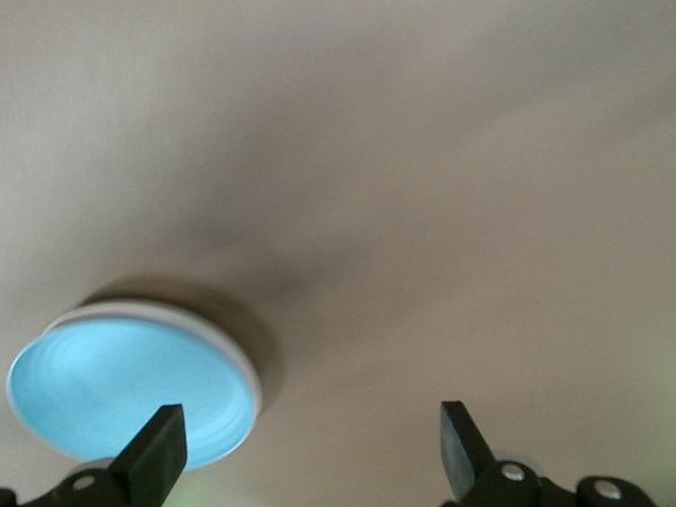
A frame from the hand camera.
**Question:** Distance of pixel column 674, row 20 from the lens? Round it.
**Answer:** 0.23 m or so.

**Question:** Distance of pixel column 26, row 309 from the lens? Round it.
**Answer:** 0.37 m or so.

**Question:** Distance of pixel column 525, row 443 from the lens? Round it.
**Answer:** 0.46 m or so.

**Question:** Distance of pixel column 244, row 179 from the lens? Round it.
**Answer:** 0.30 m or so.

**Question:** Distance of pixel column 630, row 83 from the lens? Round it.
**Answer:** 0.25 m or so.

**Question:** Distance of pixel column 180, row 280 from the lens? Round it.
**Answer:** 0.35 m or so.

